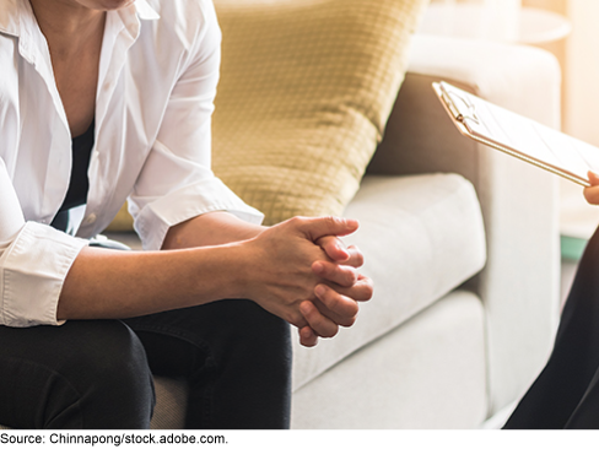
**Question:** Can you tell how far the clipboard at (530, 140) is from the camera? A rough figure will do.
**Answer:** It's roughly 1.8 m from the lens.

